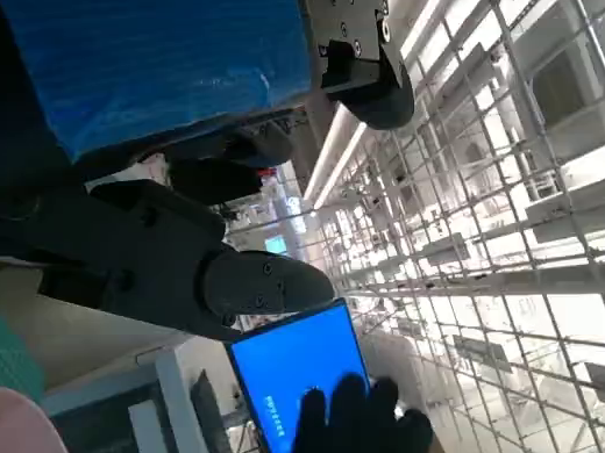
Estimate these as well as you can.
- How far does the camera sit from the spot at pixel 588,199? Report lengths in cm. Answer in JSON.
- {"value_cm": 281.7}
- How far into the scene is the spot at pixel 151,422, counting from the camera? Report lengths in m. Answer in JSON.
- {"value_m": 1.023}
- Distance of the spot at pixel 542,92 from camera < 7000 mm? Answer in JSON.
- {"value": true}
